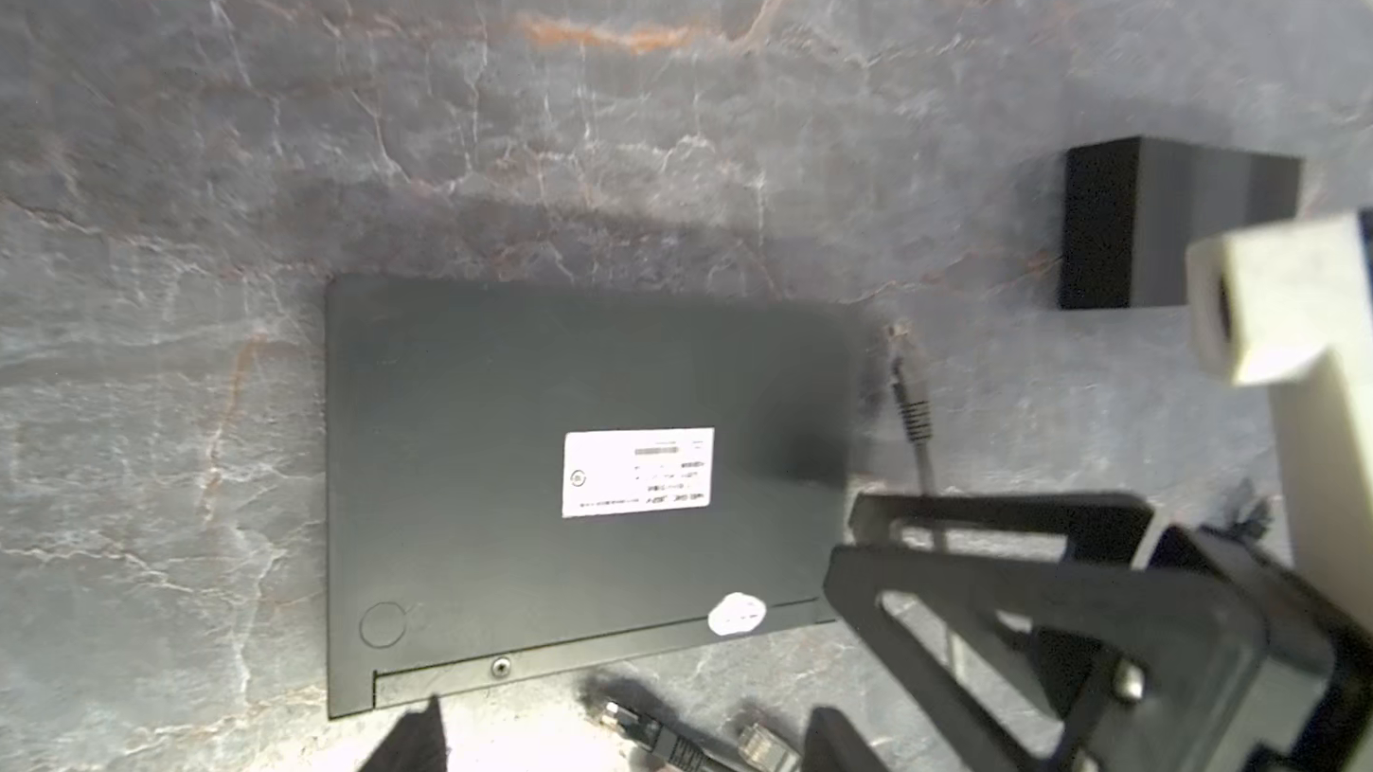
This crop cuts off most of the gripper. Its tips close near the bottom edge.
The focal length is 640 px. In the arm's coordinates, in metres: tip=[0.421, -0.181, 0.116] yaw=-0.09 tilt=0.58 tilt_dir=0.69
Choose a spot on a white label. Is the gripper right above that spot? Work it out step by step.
White label: at (629, 472)
Going straight down, the gripper lands at: (475, 576)
Offset right in the picture: about 0.043 m
Offset up in the picture: about 0.022 m
Picture right, in the arm's axes = (cos(yaw), sin(yaw)) = (cos(-0.09), sin(-0.09)) = (0.996, -0.090)
Picture up, in the arm's axes = (-sin(yaw), cos(yaw)) = (0.090, 0.996)
Move = offset right * picture right + offset up * picture up = 0.043 * (0.996, -0.090) + 0.022 * (0.090, 0.996) = (0.045, 0.018) m
New position = tip + move = (0.421, -0.181) + (0.045, 0.018) = (0.466, -0.163) m
Length of the move = sqrt(0.045^2 + 0.018^2) = 0.048 m
Lined up (within 0.02 m)? 0.048 >= 0.02, so no
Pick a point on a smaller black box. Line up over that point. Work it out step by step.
Smaller black box: at (1152, 191)
Going straight down, the gripper lands at: (475, 576)
Offset right in the picture: about 0.278 m
Offset up in the picture: about 0.114 m
Picture right, in the arm's axes = (cos(yaw), sin(yaw)) = (cos(-0.09), sin(-0.09)) = (0.996, -0.090)
Picture up, in the arm's axes = (-sin(yaw), cos(yaw)) = (0.090, 0.996)
Move = offset right * picture right + offset up * picture up = 0.278 * (0.996, -0.090) + 0.114 * (0.090, 0.996) = (0.287, 0.089) m
New position = tip + move = (0.421, -0.181) + (0.287, 0.089) = (0.708, -0.092) m
Length of the move = sqrt(0.287^2 + 0.089^2) = 0.300 m
Lined up before the move (within 0.02 m)? 0.300 >= 0.02, so no
